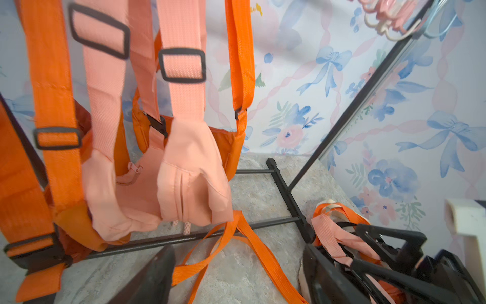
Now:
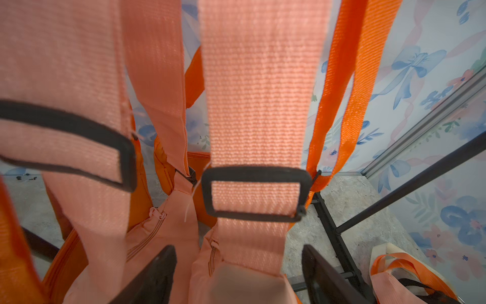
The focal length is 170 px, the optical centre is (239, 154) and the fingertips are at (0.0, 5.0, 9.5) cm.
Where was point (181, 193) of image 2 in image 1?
[154, 150]
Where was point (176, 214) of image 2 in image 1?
[151, 168]
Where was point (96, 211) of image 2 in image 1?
[105, 75]
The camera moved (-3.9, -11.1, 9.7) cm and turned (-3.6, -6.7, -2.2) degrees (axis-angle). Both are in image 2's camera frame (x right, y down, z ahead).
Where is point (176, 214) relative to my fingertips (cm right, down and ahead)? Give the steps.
Match in image 1: (151, 168)
Lens distortion: small
Without the rotation = (151, 168) rotated by (3.6, 6.7, 2.2) degrees = (175, 154)
Shift in y = 154 - 214 = -60 px
Pixels from centre = 154 - 154 = 0 px
Depth = (focal length * move down - pixels from centre * move ahead) / shift = (170 * (-11.1) - 0 * 9.7) / (-60) = (-1887 - 0) / (-60) = -1887 / (-60) = 31.4 cm
Right of the camera ≈ -11.6 cm
Down from the camera ≈ 10.4 cm
Offset = (right, down, depth) - fingertips = (-11.6, 10.4, 31.4) - (0.0, 5.0, 9.5) = (-11.6, 5.4, 21.9) cm
Would the fingertips close on that exact spot? no
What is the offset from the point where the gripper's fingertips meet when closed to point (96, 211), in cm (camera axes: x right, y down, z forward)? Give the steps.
Match in image 1: (105, 75)
Lens distortion: small, but non-square pixels can throw off triangulation
Depth ≈ 8.0 cm
Right of the camera ≈ -6.8 cm
Down from the camera ≈ 2.5 cm
Offset = (right, down, depth) - fingertips = (-6.8, 2.5, 8.0) - (0.0, 5.0, 9.5) = (-6.8, -2.5, -1.5) cm
Would the fingertips close on that exact spot? no
